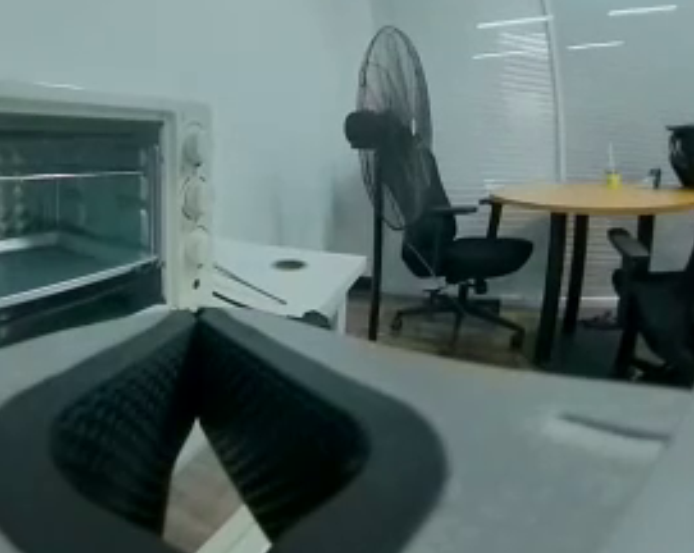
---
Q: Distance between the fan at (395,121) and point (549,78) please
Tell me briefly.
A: My estimate is 1.50 metres.
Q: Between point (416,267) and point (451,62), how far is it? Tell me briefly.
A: ~1.35 metres
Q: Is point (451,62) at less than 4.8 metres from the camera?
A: yes
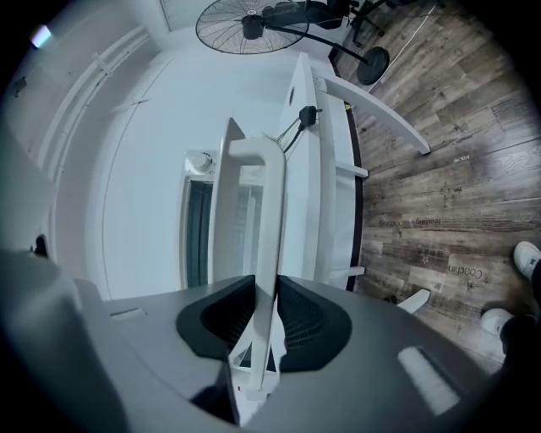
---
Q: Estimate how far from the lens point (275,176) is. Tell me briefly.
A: Close to 0.10 metres.
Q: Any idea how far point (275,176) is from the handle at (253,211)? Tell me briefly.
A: Around 0.23 metres.
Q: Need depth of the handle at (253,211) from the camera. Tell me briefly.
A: I'd estimate 0.32 metres.
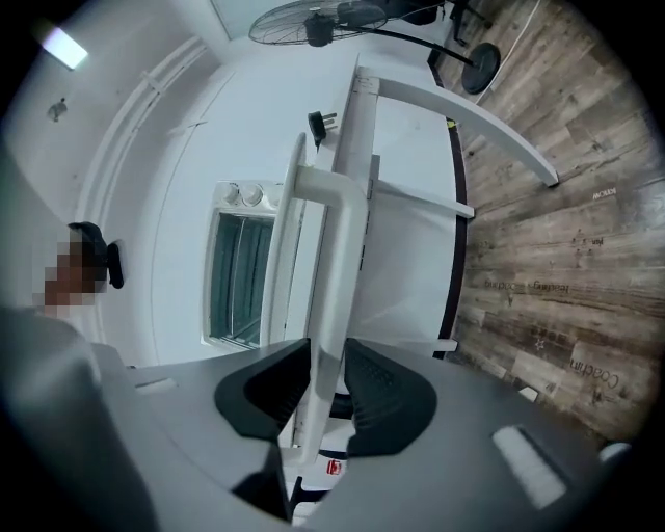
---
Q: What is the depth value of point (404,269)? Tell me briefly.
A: Close to 0.77 metres.
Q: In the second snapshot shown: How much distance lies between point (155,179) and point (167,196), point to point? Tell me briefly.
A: Best guess: 0.18 metres.
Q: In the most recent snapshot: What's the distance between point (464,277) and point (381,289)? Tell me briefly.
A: I'd say 0.51 metres.
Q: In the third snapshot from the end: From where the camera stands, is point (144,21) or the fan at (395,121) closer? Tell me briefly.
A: That would be point (144,21).
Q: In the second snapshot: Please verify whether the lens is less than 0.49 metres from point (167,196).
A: no
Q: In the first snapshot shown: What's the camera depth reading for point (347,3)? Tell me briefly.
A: 2.32 metres or so.
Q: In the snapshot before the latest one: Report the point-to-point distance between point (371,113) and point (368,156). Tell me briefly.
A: ~0.40 metres
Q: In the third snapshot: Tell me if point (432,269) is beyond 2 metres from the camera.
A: no
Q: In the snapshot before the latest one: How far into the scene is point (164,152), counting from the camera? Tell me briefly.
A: Estimated at 0.73 metres.
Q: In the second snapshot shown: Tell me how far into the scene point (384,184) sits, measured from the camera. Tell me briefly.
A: About 0.72 metres.
